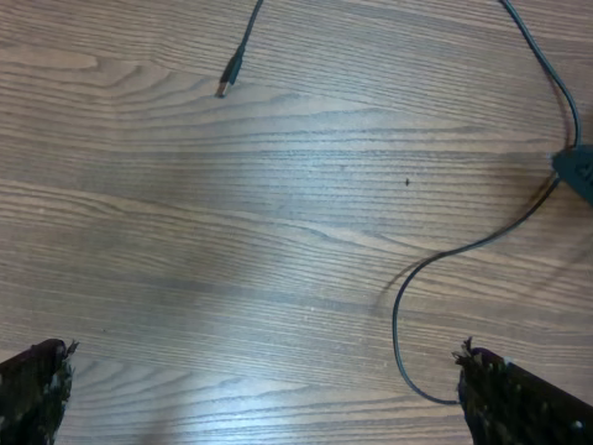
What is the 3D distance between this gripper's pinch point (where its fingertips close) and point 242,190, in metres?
0.296

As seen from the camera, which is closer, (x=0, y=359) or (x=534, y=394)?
(x=534, y=394)

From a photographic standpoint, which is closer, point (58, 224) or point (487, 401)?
point (487, 401)

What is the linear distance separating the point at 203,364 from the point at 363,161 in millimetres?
254

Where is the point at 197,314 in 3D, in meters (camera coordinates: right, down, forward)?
(-0.097, 0.090, 0.386)

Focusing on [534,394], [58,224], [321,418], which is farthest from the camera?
[321,418]

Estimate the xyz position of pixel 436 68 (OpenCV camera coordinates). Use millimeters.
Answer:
(135, -149, 396)

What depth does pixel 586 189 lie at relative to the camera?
1.094ft

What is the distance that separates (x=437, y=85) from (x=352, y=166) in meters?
0.114

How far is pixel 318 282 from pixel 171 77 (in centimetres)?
23.9

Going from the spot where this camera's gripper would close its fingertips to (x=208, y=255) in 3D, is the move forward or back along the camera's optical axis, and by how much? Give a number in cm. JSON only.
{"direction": "forward", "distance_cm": 28.7}

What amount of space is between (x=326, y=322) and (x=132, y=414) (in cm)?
21.4

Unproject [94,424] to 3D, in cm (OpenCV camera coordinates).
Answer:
(-20.0, 20.0, 38.2)

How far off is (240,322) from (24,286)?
0.679 ft

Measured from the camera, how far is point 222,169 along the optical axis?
0.376 meters

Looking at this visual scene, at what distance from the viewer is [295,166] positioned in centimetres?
38.5

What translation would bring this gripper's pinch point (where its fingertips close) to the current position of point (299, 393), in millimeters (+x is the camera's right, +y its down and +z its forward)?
(10, 140, 314)

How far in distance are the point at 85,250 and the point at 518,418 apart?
1.227 ft

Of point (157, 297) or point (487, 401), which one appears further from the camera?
point (157, 297)

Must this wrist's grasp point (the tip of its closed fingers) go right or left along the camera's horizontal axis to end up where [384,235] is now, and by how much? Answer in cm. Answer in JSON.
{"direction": "right", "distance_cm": 9.4}

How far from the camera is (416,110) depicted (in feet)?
1.302

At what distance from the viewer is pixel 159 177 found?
368mm

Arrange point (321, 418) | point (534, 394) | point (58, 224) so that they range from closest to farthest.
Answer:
point (534, 394) → point (58, 224) → point (321, 418)

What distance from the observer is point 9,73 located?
0.341 metres

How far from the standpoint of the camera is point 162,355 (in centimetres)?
38.5

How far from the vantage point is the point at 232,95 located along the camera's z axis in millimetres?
371

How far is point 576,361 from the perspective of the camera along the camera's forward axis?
0.449 m
